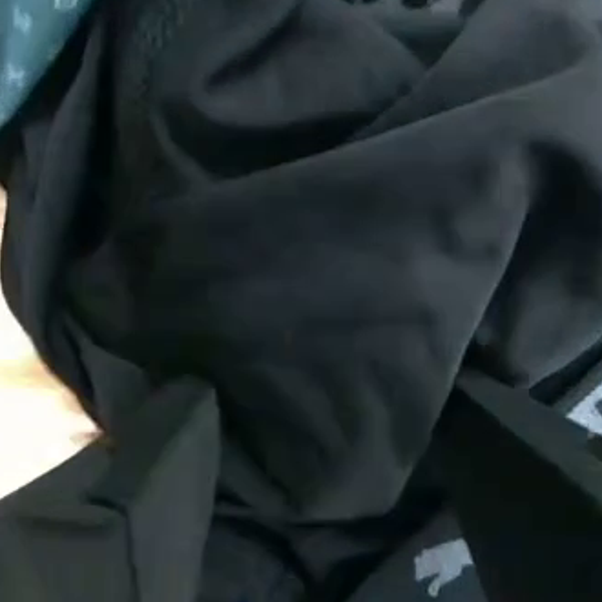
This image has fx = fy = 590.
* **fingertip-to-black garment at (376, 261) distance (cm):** 3
